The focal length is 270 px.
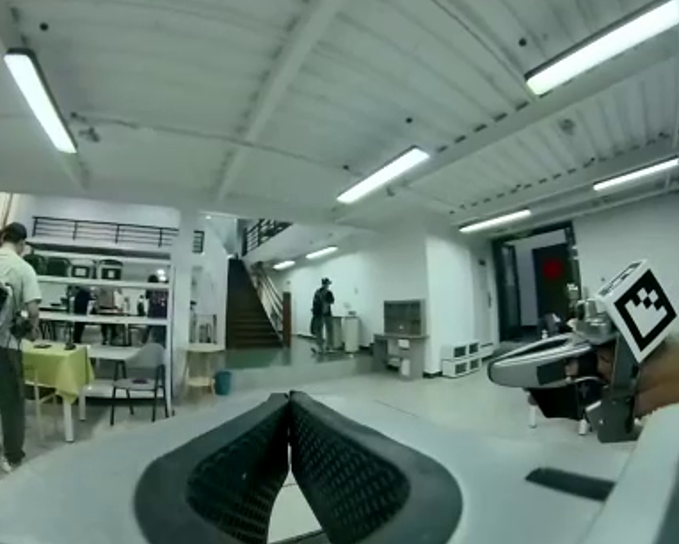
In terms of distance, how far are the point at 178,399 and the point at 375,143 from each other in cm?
370.2

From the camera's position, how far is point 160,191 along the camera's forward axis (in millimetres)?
3049

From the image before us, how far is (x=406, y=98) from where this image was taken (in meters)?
2.058

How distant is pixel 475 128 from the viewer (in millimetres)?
2494

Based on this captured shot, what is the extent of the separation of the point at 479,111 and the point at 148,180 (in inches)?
153.82

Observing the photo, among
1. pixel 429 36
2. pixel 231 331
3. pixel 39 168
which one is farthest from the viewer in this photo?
pixel 231 331

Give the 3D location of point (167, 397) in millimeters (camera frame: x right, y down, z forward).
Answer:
(-1791, 1396, 2380)

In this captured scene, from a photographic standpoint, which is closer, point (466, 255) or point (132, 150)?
point (132, 150)

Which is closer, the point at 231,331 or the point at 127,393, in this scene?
the point at 127,393

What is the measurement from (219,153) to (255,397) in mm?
2911

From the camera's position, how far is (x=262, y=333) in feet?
19.004

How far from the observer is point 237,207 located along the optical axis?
3.649 metres

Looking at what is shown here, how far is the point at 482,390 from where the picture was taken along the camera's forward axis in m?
3.516

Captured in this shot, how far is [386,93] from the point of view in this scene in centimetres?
199.2

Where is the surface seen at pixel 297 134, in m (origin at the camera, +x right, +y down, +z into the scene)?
(-0.369, -1.350, 2.428)

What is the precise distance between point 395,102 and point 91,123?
2.771 meters

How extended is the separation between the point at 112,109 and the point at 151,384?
253.8cm

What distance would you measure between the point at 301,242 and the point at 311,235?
0.959 feet

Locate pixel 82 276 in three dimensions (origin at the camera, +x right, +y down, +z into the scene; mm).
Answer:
(-2830, 73, 2166)

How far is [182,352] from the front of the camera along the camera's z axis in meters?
2.898

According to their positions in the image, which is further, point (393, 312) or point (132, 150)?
point (393, 312)

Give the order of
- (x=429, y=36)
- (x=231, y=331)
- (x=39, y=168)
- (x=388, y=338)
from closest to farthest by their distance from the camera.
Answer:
(x=429, y=36) → (x=39, y=168) → (x=388, y=338) → (x=231, y=331)

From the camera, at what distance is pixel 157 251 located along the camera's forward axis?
265.1cm
